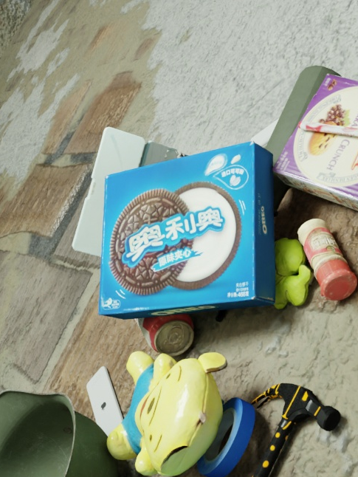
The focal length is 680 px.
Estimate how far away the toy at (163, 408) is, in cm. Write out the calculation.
Endpoints: (164, 353), (164, 476)
True size ≈ 14.4 cm
Apparent size = 476 − 353 = 123 px
Depth = focal length × true size / apparent size = 680 × 14.4 / 123 = 79.6 cm
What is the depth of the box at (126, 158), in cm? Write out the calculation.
Endpoints: (136, 134), (97, 256)
True size ≈ 20.0 cm
Apparent size = √((136 − 97)² + (256 − 134)²) = 128 px
Depth = focal length × true size / apparent size = 680 × 20.0 / 128 = 106.2 cm
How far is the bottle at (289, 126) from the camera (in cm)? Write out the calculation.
Endpoints: (336, 72), (274, 213)
True size ≈ 20.5 cm
Apparent size = √((336 − 274)² + (213 − 72)²) = 154 px
Depth = focal length × true size / apparent size = 680 × 20.5 / 154 = 90.5 cm
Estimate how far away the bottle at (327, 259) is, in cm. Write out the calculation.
Endpoints: (304, 222), (346, 298)
True size ≈ 10.0 cm
Apparent size = √((346 − 304)² + (298 − 222)²) = 87 px
Depth = focal length × true size / apparent size = 680 × 10.0 / 87 = 78.2 cm
